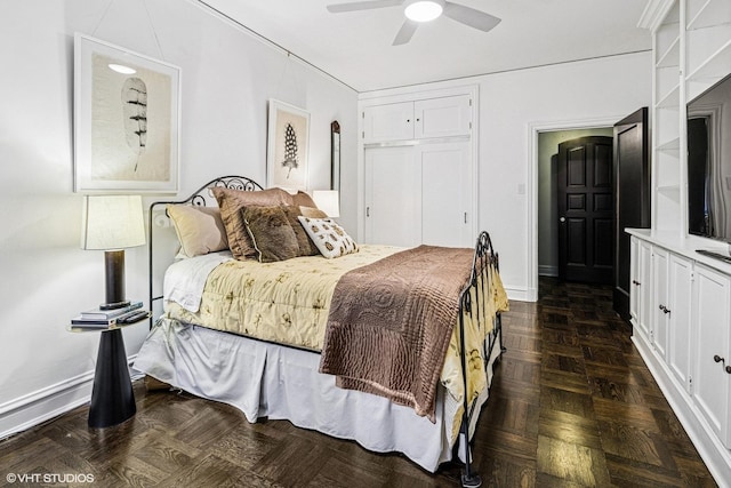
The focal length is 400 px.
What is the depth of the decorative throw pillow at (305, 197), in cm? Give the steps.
Opposite edges: (291, 195), (316, 206)
Physical size ≈ 25.2 cm
Size in pixels = √((316 − 291)² + (206 − 195)²) = 27 px
Distance from the camera = focal length × physical size ÷ size in pixels = 400 × 25.2 ÷ 27 = 373.3 cm
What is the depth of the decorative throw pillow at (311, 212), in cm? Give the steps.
Opposite edges: (300, 211), (327, 215)
Physical size ≈ 22.9 cm
Size in pixels = √((327 − 300)² + (215 − 211)²) = 27 px
Distance from the camera = focal length × physical size ÷ size in pixels = 400 × 22.9 ÷ 27 = 339.3 cm
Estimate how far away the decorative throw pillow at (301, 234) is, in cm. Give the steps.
Opposite edges: (292, 206), (310, 255)
Physical size ≈ 38.0 cm
Size in pixels = √((310 − 292)² + (255 − 206)²) = 52 px
Distance from the camera = focal length × physical size ÷ size in pixels = 400 × 38.0 ÷ 52 = 292.3 cm
